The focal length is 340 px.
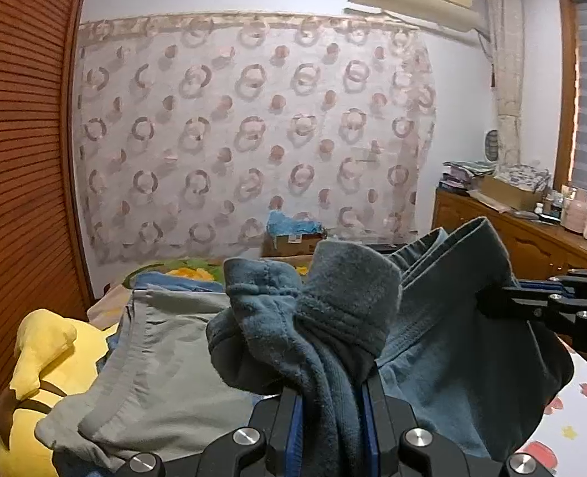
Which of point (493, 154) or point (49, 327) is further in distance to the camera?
point (493, 154)

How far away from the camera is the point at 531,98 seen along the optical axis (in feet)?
5.85

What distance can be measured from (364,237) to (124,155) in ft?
5.43

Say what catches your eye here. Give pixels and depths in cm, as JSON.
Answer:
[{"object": "teal pants", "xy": [458, 371], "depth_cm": 13.2}]

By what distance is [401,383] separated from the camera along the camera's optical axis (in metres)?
0.12

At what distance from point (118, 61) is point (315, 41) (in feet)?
3.95

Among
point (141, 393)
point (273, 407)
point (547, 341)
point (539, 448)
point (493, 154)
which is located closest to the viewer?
point (273, 407)

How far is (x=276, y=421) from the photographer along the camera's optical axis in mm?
78

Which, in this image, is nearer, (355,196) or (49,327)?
(49,327)

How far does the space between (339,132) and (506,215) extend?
3.729ft

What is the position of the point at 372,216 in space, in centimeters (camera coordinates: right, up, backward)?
(53.0, 15.1, -227.1)

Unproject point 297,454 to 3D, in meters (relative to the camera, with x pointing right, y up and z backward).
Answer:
(0.000, -0.053, -0.072)

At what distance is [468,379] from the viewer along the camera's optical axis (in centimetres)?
13.1

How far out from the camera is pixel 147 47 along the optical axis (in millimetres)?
1711

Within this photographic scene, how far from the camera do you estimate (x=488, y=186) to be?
1904mm

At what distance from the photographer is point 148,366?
253 millimetres

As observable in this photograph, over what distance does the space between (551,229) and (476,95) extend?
1.23 meters

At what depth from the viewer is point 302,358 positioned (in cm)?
9.5
